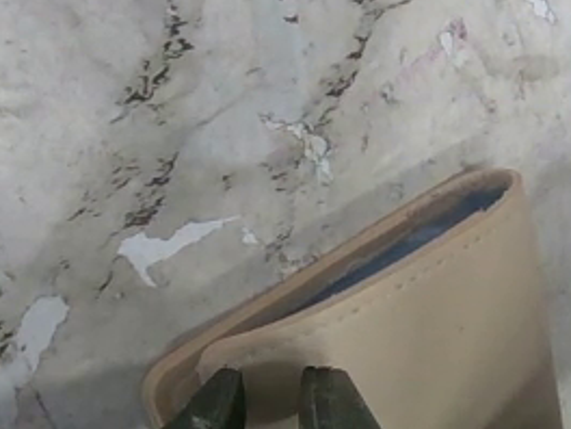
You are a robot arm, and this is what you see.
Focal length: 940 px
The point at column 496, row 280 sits 17 cm from the camera.
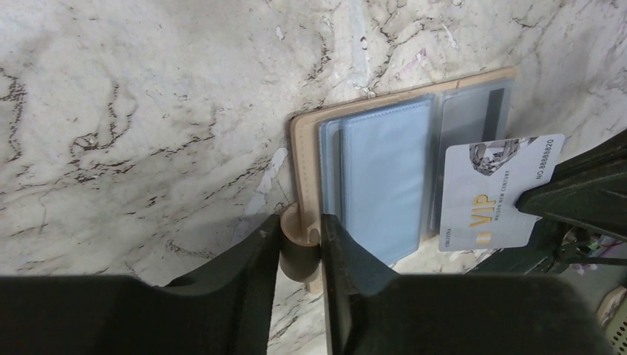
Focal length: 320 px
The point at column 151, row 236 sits 13 cm from the camera.
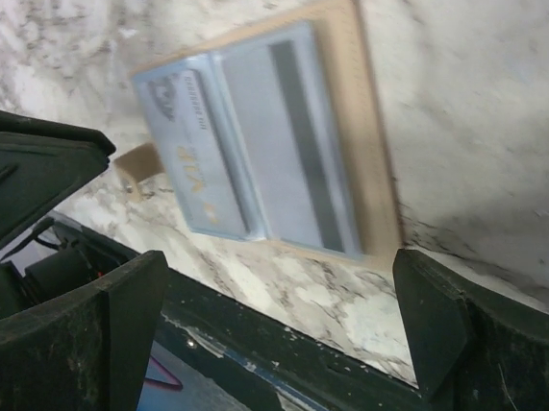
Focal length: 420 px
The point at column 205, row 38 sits 19 cm from the camera.
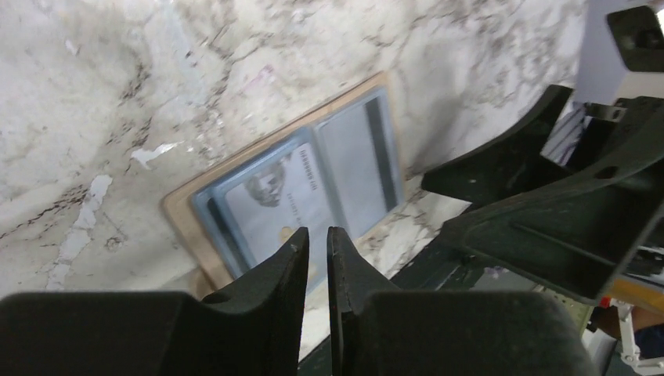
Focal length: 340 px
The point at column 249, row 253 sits 18 cm from the camera.
